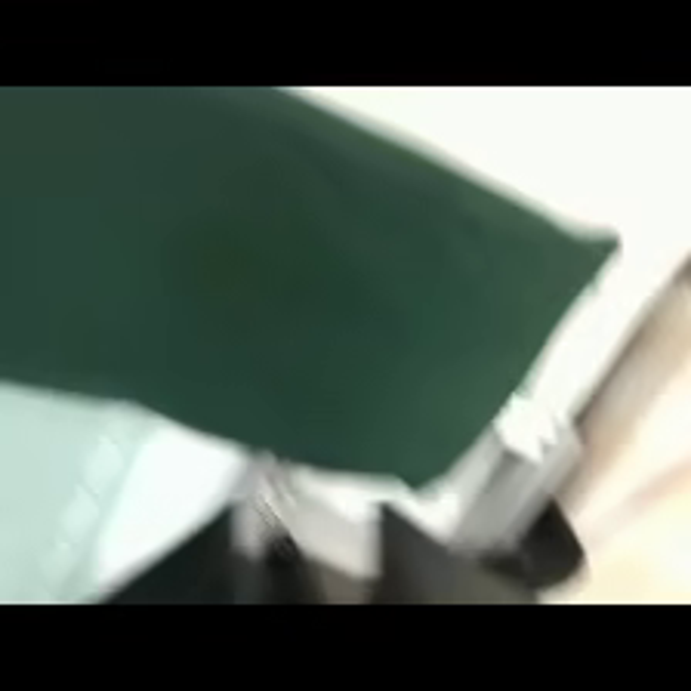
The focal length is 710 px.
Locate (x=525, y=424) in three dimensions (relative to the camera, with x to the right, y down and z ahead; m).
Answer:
(0.141, 0.025, 0.441)

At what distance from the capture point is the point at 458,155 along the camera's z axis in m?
0.376

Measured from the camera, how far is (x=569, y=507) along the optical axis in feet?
1.554

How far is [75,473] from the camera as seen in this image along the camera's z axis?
42.4cm

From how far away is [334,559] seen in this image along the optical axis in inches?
18.18

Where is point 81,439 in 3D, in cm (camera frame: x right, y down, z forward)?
(-12.8, 3.3, 41.6)

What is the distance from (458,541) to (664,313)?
190 mm

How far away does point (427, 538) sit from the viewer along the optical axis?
0.543ft

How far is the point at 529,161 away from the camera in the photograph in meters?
0.381

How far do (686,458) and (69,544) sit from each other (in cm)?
40.2

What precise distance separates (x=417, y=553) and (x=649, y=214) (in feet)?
1.076

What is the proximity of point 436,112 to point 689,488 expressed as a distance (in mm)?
305

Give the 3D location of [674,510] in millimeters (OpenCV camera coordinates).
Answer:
(254, 86, 482)

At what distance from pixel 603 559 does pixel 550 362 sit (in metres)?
0.161

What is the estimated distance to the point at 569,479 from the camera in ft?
1.530

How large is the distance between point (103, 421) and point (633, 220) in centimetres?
32.4

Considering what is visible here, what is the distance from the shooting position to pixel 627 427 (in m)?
0.454

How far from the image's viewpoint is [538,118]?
0.374 meters
